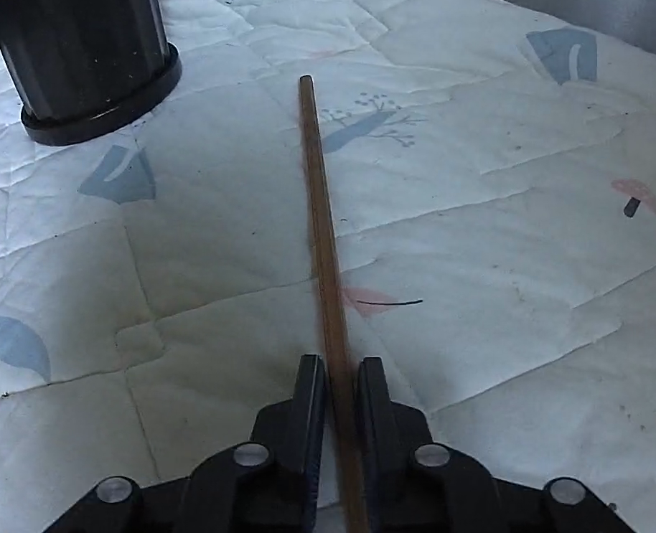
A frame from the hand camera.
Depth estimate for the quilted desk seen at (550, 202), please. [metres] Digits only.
0.169
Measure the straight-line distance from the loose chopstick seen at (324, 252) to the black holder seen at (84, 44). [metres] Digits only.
0.170
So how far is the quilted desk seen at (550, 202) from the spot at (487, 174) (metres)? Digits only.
0.031
